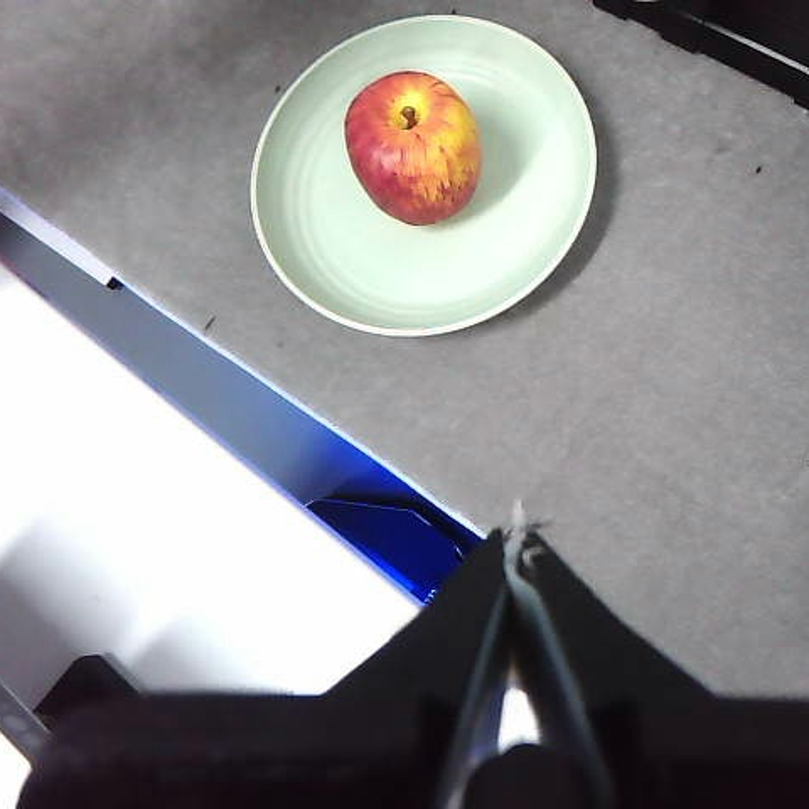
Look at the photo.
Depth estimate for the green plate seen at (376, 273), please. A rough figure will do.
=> 0.44 m
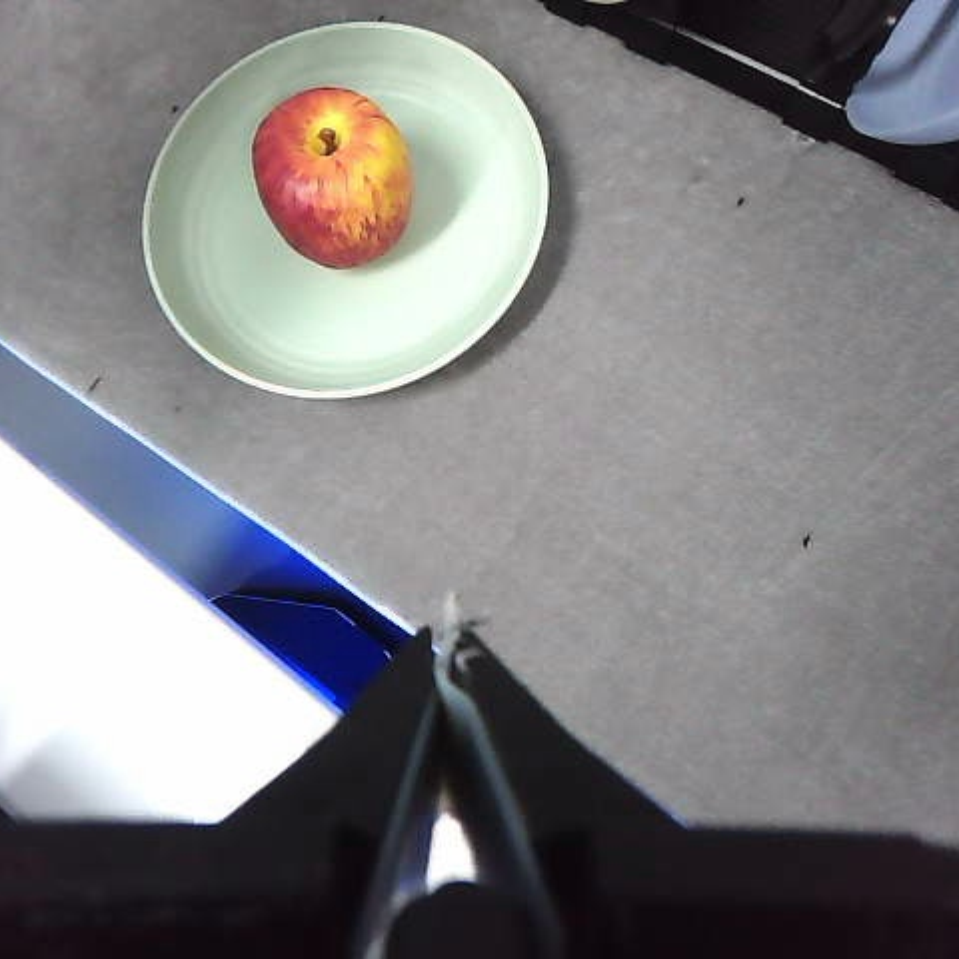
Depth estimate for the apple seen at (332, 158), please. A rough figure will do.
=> 0.39 m
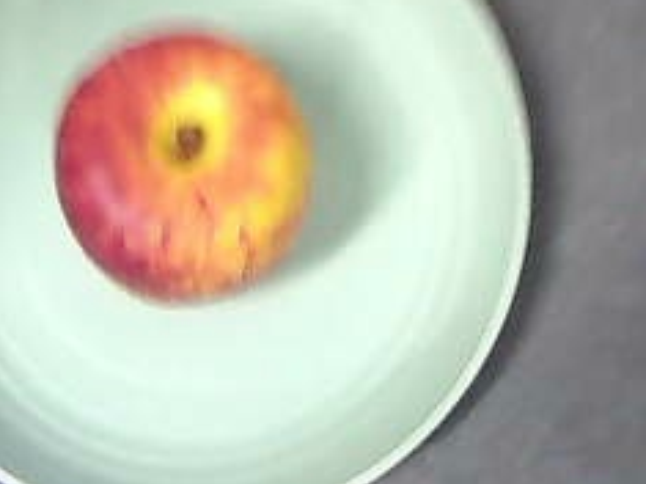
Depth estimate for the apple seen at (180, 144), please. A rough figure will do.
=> 0.32 m
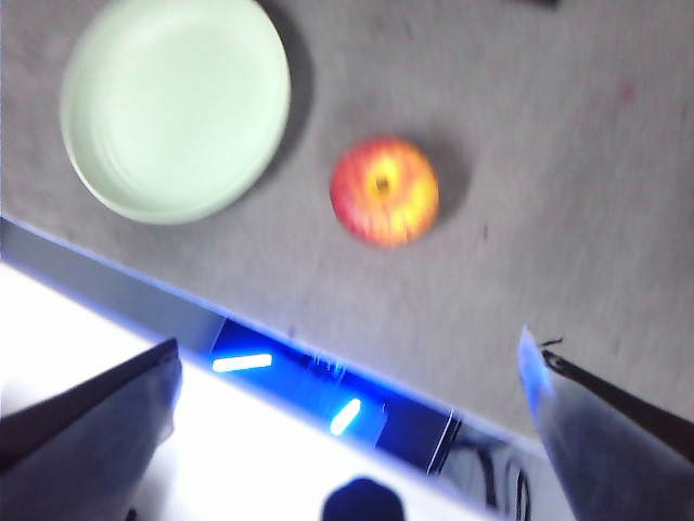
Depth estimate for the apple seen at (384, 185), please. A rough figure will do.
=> 0.31 m
